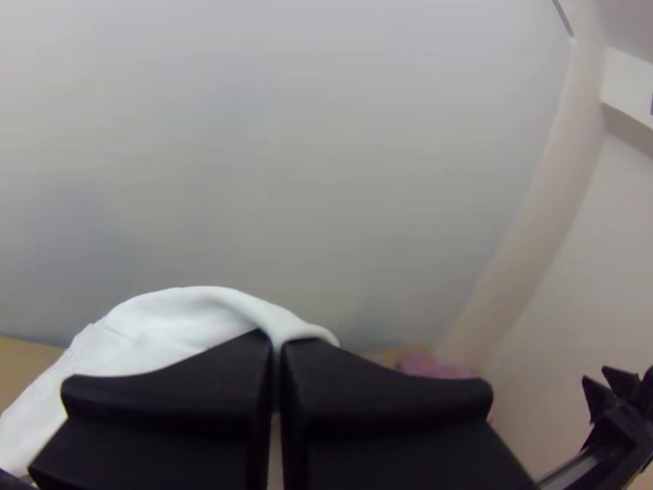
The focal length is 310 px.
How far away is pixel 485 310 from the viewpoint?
3.582 feet

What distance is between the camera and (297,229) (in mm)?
553

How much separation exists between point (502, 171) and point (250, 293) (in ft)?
2.448

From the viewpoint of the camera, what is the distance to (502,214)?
2.914 ft

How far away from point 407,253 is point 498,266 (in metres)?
0.560

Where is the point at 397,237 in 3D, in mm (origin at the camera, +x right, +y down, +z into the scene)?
(160, -17, 688)

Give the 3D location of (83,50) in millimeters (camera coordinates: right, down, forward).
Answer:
(-287, -251, 243)

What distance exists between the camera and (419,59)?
48.0 cm

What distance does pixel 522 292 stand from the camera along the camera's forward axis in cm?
97.6

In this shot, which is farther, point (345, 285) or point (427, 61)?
point (345, 285)

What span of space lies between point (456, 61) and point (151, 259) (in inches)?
26.84

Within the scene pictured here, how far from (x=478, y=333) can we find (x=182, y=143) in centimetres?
117.7

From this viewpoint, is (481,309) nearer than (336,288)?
No

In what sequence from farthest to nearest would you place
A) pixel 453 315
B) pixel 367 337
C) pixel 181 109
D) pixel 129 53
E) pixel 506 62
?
pixel 453 315 → pixel 367 337 → pixel 506 62 → pixel 181 109 → pixel 129 53

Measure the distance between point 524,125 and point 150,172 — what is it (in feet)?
3.062

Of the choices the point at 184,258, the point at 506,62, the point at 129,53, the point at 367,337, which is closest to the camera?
the point at 129,53

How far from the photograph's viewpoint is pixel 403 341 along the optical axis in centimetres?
95.7

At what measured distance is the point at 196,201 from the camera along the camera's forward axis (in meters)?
0.440

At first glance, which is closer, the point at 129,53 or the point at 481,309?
the point at 129,53

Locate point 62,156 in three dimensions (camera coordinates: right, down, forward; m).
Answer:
(-0.346, -0.124, 0.295)

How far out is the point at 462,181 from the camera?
705 millimetres

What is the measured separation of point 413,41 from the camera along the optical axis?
455 mm

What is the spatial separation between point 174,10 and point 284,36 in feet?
0.511
